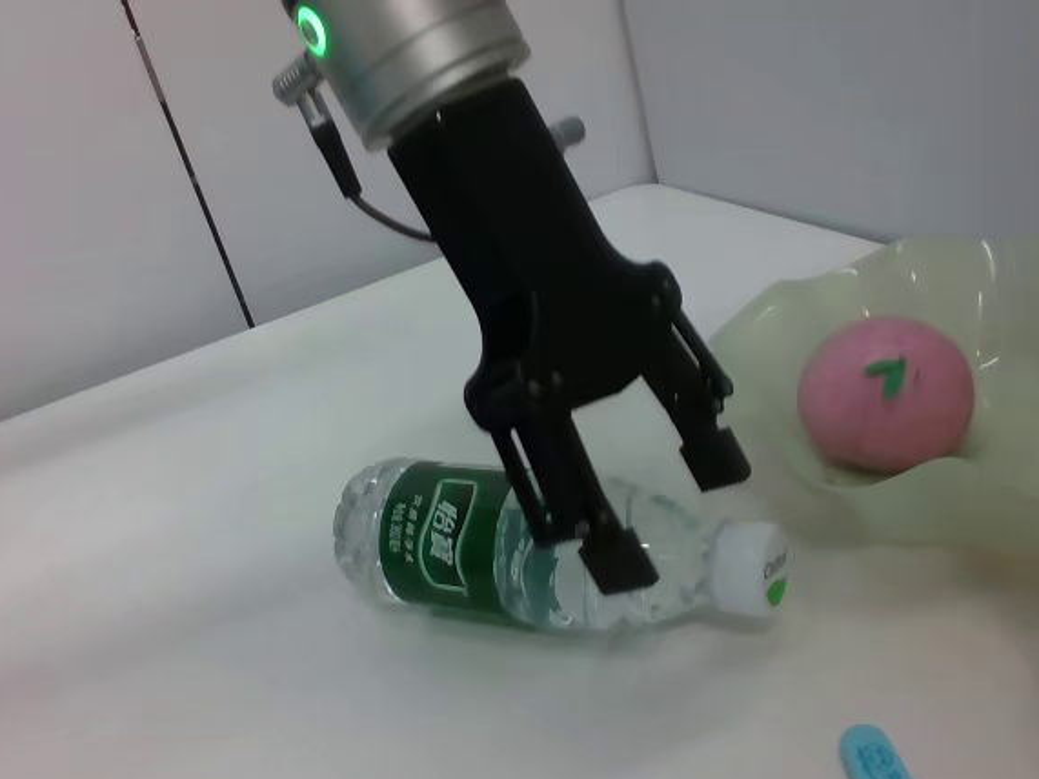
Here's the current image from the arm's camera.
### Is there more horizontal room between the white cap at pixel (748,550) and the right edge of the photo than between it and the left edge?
no

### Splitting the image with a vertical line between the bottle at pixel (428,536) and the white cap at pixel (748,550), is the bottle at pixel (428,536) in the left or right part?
left

